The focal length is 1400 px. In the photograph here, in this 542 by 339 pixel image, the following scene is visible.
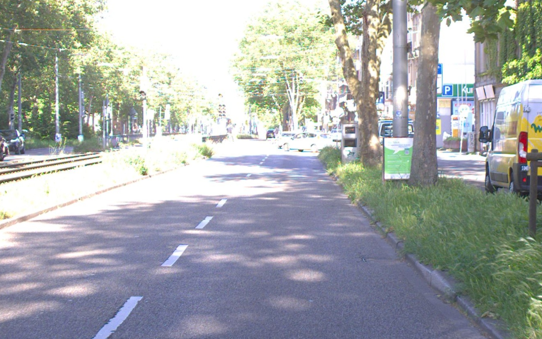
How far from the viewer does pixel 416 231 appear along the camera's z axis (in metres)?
18.3

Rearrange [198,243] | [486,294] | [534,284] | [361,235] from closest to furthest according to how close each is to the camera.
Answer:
[534,284], [486,294], [198,243], [361,235]

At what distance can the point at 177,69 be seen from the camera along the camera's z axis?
55.4 metres

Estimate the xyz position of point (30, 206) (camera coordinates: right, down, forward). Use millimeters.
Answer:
(-3970, 604, 23268)

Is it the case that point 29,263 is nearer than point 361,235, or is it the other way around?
point 29,263

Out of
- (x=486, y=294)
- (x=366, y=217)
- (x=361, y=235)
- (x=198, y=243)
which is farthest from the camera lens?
(x=366, y=217)

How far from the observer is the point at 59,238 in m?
18.9

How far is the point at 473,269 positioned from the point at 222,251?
18.7ft

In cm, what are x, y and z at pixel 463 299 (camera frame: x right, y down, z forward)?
(168, 113, 1226)

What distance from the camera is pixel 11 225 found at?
67.5ft

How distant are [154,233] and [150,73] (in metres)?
35.0

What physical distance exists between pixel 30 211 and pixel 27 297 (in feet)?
34.2

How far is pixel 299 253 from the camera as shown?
57.3 ft

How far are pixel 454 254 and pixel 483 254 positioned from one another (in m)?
1.53

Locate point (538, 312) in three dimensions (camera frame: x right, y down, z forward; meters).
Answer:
(1.95, 1.03, 10.24)

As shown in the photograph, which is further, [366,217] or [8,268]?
[366,217]

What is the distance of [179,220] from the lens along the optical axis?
22.9 meters

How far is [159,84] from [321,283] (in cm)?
4172

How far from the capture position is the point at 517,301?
35.6 ft

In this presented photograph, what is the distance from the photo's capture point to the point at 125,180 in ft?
113

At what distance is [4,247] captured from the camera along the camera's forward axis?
57.3 ft

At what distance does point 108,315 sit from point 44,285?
239cm

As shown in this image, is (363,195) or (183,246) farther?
(363,195)
